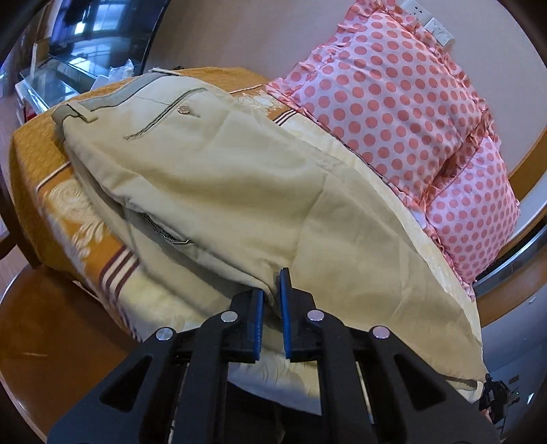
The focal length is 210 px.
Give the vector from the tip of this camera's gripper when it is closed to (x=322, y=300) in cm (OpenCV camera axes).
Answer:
(3.8, 2.4, 1.9)

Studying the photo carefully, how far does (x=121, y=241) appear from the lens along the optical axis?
0.101 meters

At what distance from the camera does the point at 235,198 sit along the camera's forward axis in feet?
0.481

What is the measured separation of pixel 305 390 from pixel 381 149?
46.8 centimetres

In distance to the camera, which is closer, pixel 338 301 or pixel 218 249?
pixel 218 249

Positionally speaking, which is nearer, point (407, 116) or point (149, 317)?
point (149, 317)

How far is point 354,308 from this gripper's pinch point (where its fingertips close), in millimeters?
85

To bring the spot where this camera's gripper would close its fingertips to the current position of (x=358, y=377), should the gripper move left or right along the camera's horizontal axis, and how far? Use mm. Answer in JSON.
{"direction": "right", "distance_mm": 24}

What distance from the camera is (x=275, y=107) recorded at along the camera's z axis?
35.6 cm

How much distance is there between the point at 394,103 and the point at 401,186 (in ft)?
0.653

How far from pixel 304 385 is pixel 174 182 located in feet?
0.527

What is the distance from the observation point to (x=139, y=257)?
0.335ft

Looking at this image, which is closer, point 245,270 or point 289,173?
point 245,270

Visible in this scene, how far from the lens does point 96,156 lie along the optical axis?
0.101 metres

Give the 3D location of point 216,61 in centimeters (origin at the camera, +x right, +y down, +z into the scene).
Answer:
(-17.5, -50.4, 50.1)

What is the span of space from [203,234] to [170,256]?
25mm

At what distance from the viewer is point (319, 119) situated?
42.6 centimetres

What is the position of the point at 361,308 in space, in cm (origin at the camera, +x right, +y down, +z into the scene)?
(7.8, 7.6, 16.3)

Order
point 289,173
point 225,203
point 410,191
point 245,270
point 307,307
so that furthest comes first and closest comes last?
point 410,191 > point 289,173 > point 225,203 > point 245,270 > point 307,307

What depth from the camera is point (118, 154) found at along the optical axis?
4.52 inches

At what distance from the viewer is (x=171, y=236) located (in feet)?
0.359

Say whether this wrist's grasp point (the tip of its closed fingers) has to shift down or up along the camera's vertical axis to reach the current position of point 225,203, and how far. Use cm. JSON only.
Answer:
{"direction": "up", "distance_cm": 4.8}

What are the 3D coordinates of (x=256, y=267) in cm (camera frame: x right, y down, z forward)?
(-0.9, 2.4, 11.3)

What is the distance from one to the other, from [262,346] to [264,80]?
54.9 cm

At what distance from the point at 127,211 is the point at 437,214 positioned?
651 millimetres

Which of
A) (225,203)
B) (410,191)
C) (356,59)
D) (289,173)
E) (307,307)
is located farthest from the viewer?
(410,191)

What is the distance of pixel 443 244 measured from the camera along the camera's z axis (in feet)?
1.522
